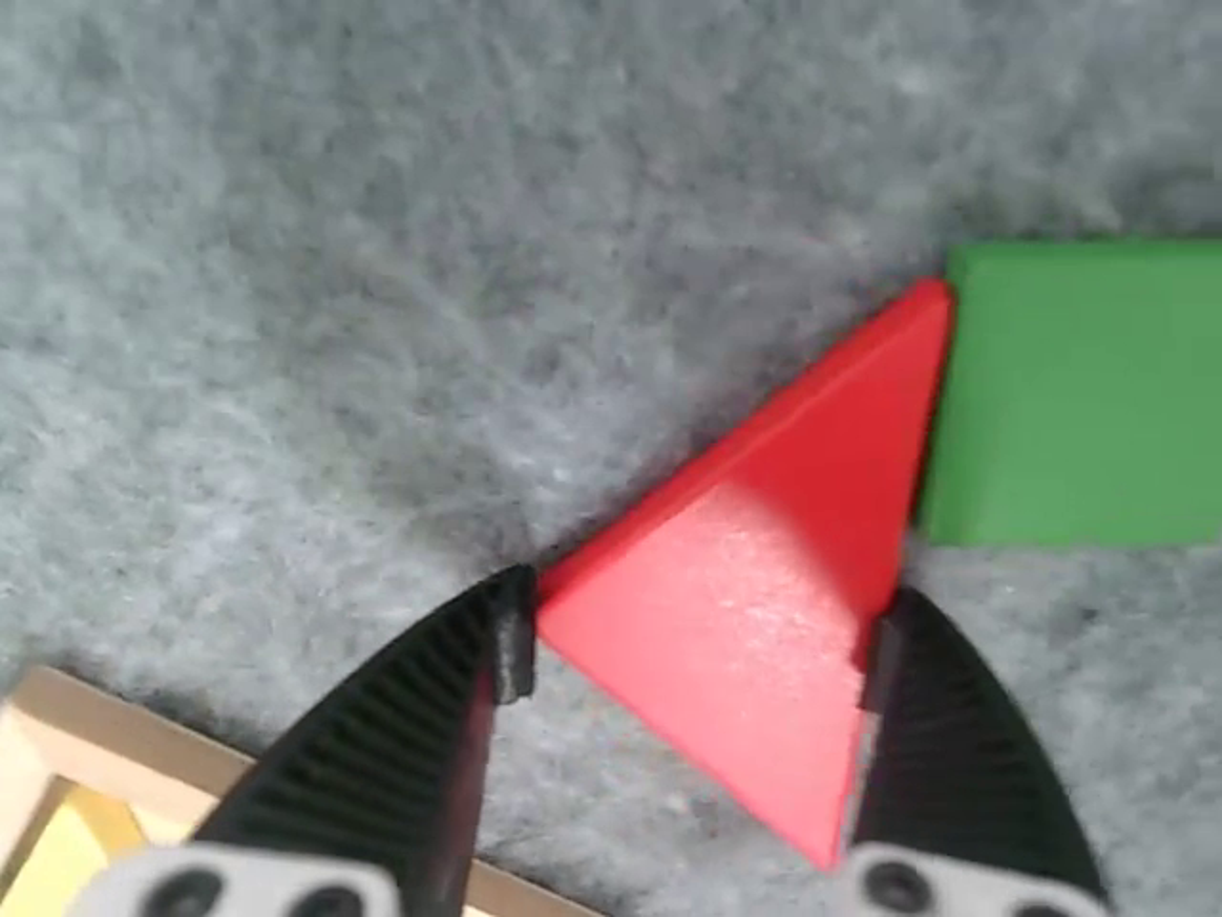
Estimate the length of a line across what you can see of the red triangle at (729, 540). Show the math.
Actual span: about 3.4 cm
Edge pixels: (623, 517), (896, 577)
Apparent span = sqrt((896 - 623)^2 + (577 - 517)^2) = 280 px
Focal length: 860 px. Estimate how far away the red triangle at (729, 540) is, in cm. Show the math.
Depth = focal length * actual span / apparent span = 860 * 3.4 / 280 = 10.4 cm
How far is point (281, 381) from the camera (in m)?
0.108
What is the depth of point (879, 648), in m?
0.107
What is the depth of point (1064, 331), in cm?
9.1
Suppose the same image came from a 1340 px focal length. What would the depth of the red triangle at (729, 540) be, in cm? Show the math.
Depth = focal length * actual span / apparent span = 1340 * 3.4 / 280 = 16.3 cm
